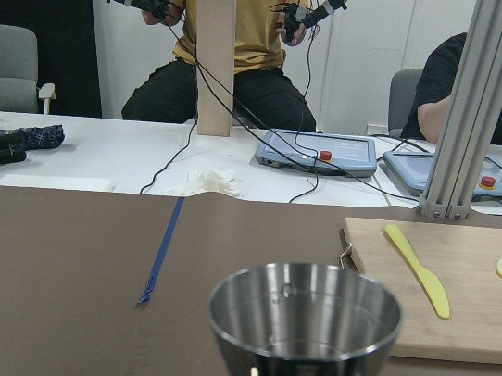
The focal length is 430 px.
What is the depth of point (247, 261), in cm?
51.9
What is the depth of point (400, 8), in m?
2.235
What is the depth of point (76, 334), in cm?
39.8
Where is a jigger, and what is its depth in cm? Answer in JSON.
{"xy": [309, 360], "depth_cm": 17.4}
